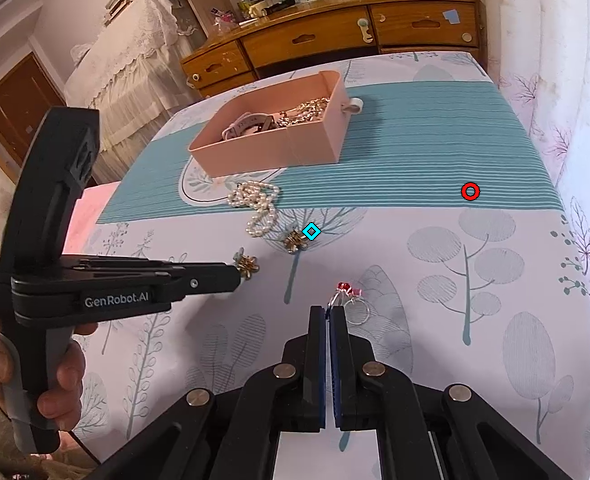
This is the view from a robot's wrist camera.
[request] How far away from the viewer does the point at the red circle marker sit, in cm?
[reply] 18.5 centimetres
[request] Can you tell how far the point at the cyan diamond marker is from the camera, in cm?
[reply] 22.1 centimetres
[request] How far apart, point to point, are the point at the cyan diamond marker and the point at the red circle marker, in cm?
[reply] 13.3 centimetres
